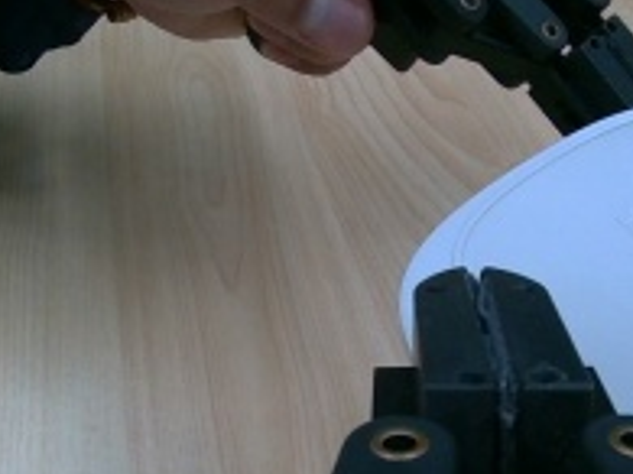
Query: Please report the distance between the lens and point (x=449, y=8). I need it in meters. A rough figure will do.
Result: 0.17 m.
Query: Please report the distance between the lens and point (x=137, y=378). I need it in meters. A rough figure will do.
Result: 0.25 m.
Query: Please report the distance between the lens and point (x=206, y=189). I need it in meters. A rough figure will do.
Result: 0.32 m.
